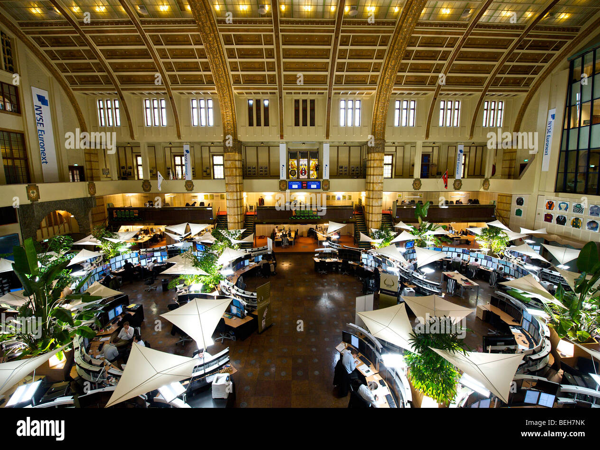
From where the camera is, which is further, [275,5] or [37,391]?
[275,5]

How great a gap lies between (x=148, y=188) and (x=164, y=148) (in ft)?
16.0

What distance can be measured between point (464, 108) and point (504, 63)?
4.95 metres

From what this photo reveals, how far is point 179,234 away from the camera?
2730 cm

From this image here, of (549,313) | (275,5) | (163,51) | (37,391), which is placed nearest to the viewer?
(37,391)

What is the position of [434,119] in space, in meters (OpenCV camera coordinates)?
(13.71, -10.73, 28.72)

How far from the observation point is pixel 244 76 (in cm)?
2486

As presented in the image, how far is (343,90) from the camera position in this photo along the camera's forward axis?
26223mm

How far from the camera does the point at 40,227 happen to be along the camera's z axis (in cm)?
2166

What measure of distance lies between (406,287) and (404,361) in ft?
25.8

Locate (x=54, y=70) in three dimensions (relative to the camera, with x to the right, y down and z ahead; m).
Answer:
(-20.47, -12.91, 23.76)

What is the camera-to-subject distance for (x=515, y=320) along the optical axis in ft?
41.2

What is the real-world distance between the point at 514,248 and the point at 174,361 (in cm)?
1922

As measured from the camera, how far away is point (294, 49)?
22.6 metres

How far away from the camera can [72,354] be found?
9955 millimetres

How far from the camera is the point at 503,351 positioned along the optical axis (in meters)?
10.2

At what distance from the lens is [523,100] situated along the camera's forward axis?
88.8ft

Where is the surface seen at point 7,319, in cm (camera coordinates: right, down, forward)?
(-984, 320, 959)

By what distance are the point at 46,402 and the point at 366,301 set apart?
10621 mm

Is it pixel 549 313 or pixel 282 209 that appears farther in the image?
pixel 282 209

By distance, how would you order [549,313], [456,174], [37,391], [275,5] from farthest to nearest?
1. [456,174]
2. [275,5]
3. [549,313]
4. [37,391]

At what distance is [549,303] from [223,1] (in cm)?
2467

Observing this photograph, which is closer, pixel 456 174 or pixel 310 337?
pixel 310 337
